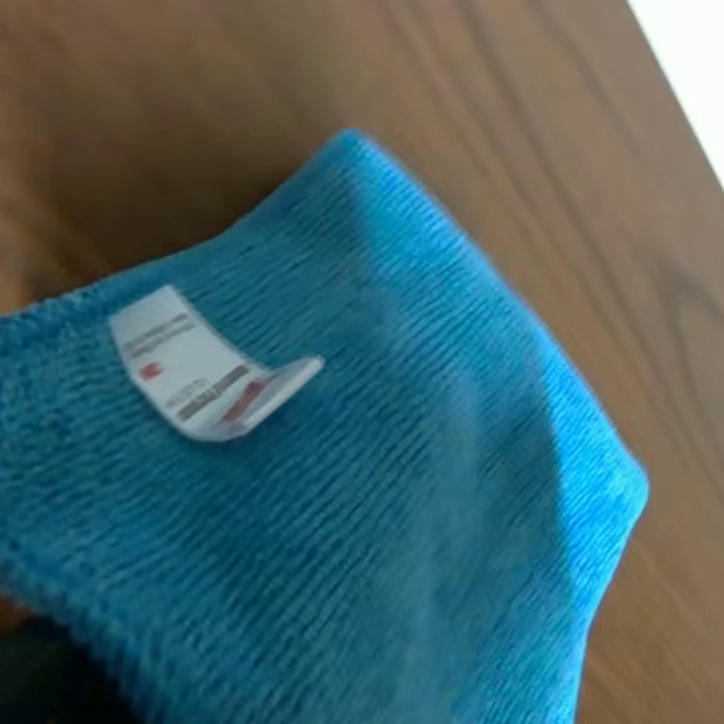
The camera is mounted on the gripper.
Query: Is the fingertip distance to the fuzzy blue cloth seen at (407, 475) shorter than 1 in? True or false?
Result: false
